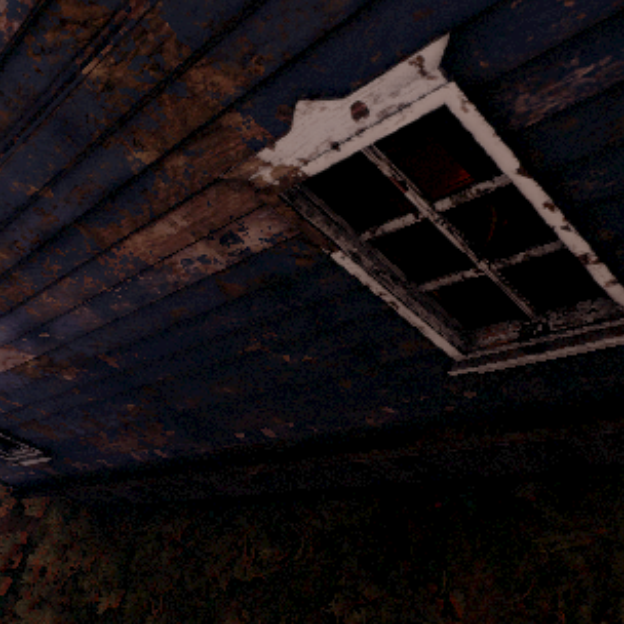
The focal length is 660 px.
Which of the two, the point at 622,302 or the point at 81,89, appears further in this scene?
the point at 622,302

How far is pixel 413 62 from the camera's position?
203 cm

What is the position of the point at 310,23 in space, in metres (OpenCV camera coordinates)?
(-0.01, -0.88, 2.01)

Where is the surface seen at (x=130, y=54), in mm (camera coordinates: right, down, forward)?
(-627, -883, 2247)

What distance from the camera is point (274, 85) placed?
7.39 ft

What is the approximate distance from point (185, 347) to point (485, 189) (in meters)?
2.23

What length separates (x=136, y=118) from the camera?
8.27 ft

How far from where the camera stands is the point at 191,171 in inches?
106

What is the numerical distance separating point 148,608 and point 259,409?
13.9 ft

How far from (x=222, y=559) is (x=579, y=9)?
21.3 feet

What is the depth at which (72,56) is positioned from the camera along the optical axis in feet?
7.66

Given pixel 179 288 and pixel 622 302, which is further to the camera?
pixel 179 288

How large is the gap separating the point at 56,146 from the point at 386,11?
1.53 m

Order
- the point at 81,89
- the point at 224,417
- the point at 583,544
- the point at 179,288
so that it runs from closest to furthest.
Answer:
the point at 81,89
the point at 179,288
the point at 583,544
the point at 224,417

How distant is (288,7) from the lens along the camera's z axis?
1.99 meters

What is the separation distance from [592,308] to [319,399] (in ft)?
6.17

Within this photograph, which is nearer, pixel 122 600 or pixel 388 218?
pixel 388 218

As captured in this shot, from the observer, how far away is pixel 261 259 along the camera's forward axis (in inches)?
123

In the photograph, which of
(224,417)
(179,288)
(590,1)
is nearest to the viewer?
(590,1)

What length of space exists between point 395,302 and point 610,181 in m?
1.11

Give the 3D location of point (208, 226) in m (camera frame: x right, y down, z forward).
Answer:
(-0.48, -0.39, 2.98)

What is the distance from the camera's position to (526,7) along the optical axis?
72.7 inches

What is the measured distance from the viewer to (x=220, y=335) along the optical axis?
12.7ft
